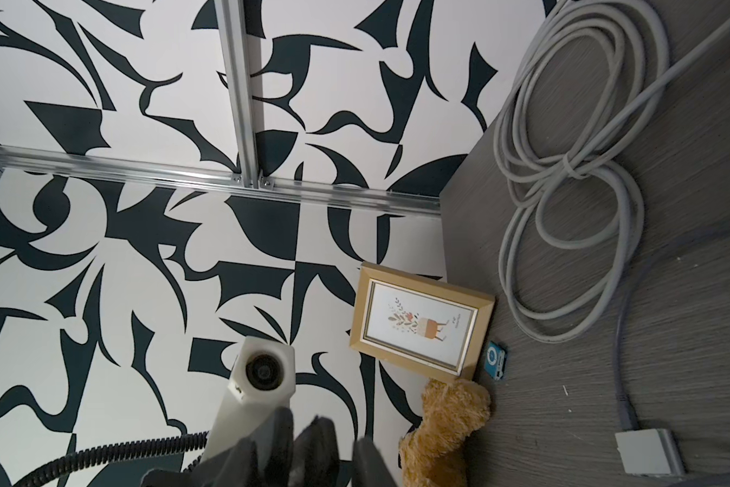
* **TCP centering move for the plug @ 650,454:** 25.2 cm right, 16.2 cm down.
* **approach-axis distance from the fingertips to the plug @ 650,454:** 11.8 cm.
